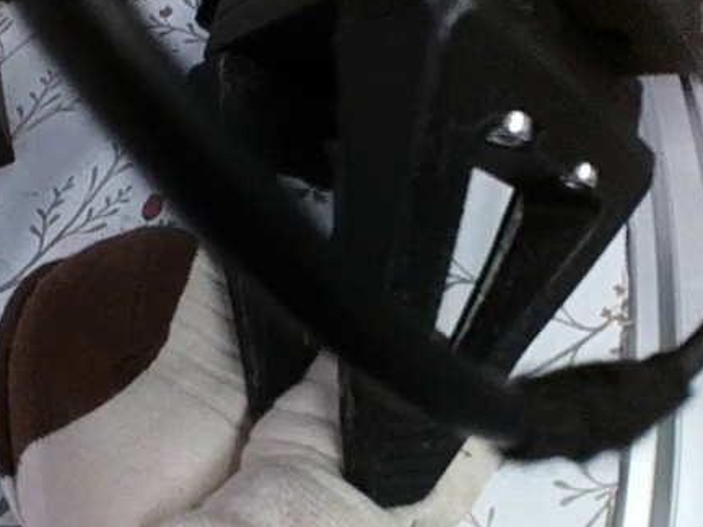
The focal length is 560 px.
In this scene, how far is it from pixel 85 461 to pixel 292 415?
0.043m

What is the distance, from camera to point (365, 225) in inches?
2.77

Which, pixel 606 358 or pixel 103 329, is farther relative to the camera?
pixel 606 358

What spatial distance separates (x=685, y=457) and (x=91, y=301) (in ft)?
0.538

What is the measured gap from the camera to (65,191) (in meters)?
0.137

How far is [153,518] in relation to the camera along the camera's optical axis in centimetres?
9.1

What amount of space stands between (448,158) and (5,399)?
0.318 ft

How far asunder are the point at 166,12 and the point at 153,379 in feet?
0.443

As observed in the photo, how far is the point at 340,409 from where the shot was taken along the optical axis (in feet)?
0.307

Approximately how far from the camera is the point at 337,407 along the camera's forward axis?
95 millimetres

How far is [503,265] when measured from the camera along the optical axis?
0.096 metres

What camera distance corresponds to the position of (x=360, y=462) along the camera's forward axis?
0.083m

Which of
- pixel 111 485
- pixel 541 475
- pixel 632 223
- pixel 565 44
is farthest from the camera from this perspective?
pixel 632 223

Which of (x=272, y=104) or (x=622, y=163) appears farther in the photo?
(x=272, y=104)

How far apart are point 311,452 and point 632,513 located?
96 mm

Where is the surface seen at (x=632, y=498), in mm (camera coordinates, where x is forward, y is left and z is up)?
(128, -76, -63)

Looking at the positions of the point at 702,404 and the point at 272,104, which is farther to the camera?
the point at 702,404

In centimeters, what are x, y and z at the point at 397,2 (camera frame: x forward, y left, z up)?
(6.2, -0.6, 3.2)

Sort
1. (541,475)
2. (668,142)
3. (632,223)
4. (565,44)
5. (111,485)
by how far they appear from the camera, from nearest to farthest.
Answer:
(565,44) → (111,485) → (541,475) → (632,223) → (668,142)

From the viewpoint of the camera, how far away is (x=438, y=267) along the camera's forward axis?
0.071 metres

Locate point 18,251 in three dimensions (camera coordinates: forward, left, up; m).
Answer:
(0.126, 0.086, 0.003)

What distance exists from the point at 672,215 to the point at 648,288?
0.039 meters

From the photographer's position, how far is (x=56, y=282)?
4.36 inches
